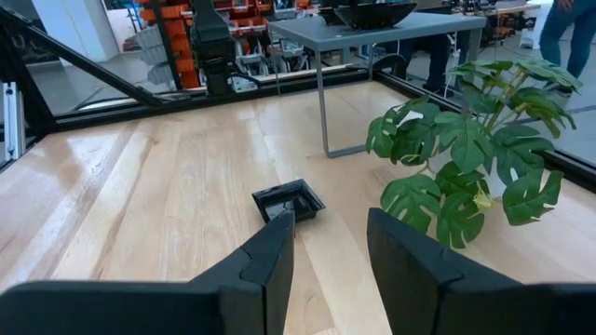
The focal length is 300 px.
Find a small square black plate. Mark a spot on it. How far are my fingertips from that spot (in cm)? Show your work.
Where the fingertips would meet: at (328, 221), depth ≈ 10.9 cm
Small square black plate: at (292, 195), depth ≈ 33.1 cm
Ahead = object depth - fingertip depth = 33.1 - 10.9 = 22.2 cm
Right of the fingertips ≈ -1.8 cm
Down from the fingertips ≈ 1.0 cm
Distance = √(ahead² + right² + down²) = √(22.2² + (-1.8)² + 1.0²) = 22.3 cm
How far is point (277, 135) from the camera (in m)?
0.497
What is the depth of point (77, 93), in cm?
317.0
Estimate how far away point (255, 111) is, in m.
0.609
